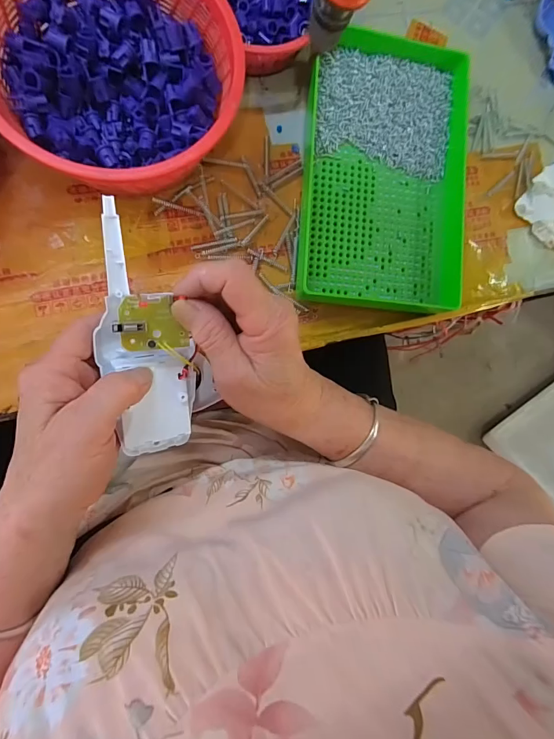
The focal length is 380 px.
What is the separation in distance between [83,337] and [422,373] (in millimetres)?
1113

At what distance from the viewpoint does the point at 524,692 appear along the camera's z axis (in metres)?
0.157

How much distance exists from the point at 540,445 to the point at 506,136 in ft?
3.296

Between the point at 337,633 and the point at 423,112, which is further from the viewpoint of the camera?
the point at 423,112

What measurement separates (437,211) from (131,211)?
28.5cm

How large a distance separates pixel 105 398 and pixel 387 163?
33.0cm

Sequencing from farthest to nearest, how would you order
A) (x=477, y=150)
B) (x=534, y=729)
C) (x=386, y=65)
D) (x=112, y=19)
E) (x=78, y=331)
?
1. (x=477, y=150)
2. (x=386, y=65)
3. (x=112, y=19)
4. (x=78, y=331)
5. (x=534, y=729)

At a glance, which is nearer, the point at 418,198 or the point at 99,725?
the point at 99,725

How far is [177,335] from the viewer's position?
0.794ft

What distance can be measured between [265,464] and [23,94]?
32.4 cm

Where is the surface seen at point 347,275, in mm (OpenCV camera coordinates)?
(65, -87, 353)

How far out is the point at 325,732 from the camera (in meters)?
0.154

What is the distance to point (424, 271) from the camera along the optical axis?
1.215ft

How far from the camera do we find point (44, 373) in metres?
0.207

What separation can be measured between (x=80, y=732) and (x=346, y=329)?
312mm

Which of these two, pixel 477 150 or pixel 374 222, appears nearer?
pixel 374 222

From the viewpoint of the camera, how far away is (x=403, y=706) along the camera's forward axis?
156 millimetres

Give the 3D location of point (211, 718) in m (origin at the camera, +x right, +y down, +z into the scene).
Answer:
(-0.027, 0.142, 0.154)

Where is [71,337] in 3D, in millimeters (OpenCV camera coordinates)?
(-126, -19, 226)

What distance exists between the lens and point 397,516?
228 mm

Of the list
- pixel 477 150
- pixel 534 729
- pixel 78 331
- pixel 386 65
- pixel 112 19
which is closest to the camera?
pixel 534 729

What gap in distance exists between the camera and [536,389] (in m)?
1.219

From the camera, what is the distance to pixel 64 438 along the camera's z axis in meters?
0.197
